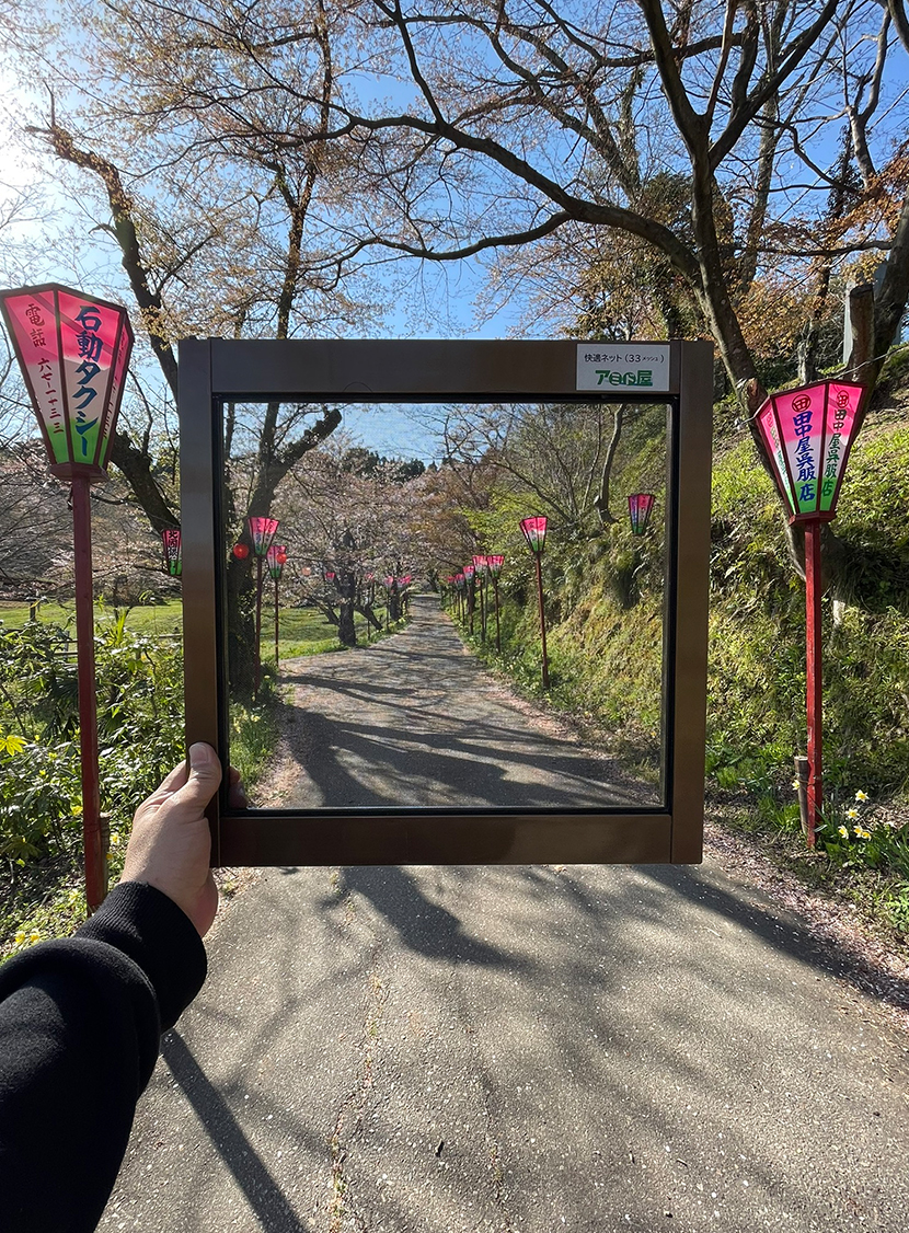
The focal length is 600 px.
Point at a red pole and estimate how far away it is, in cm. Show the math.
Pixel: (87, 698)
Endpoints: (79, 476), (94, 909)
Apparent size = sqrt((94 - 79)^2 + (909 - 476)^2) = 433 px
Actual size: about 158.4 cm
Distance from the camera = focal length * actual size / apparent size = 600 * 158.4 / 433 = 219.5 cm
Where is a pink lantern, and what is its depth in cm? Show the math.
Pixel: (809, 503)
Endpoints: (813, 384), (813, 843)
Apparent size = 843 - 384 = 459 px
Actual size: about 239.6 cm
Distance from the camera = focal length * actual size / apparent size = 600 * 239.6 / 459 = 313.2 cm
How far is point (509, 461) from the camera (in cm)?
165.4
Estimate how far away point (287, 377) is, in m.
1.369
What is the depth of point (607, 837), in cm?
142.1
